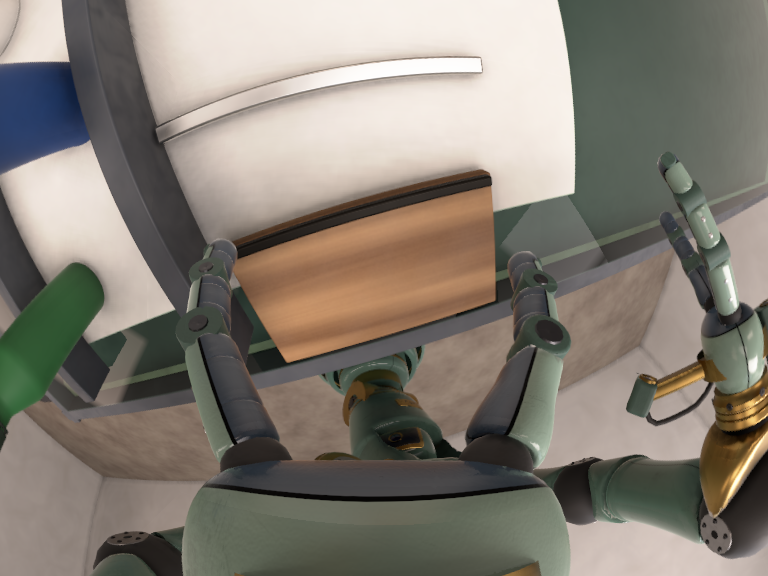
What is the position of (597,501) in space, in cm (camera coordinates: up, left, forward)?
(-21.0, -21.0, 19.0)

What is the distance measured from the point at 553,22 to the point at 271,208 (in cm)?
26.7

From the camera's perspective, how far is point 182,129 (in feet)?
0.467

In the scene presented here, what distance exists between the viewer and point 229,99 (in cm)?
14.1

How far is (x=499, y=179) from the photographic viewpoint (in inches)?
8.50

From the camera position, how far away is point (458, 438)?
6.809 ft

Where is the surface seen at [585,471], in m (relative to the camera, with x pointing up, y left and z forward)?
(-0.205, -0.225, 0.240)

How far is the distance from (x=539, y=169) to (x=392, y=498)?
0.259 meters

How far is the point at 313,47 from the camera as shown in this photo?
0.143m

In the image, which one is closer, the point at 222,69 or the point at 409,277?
the point at 222,69

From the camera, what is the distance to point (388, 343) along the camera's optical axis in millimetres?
288

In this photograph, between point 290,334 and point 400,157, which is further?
point 290,334

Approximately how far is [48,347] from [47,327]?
15 mm

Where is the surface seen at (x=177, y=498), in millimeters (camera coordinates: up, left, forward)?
(-1993, 1955, 1887)

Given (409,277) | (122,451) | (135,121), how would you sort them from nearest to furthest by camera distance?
(135,121), (409,277), (122,451)

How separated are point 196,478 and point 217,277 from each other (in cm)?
313.4

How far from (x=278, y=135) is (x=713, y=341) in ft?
0.863

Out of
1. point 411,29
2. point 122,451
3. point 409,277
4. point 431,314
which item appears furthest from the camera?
point 122,451

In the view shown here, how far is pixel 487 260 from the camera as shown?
0.238 m

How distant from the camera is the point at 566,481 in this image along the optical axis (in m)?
0.249

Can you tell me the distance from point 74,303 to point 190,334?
0.232m

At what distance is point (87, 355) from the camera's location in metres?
0.211

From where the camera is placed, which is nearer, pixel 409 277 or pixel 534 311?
pixel 534 311
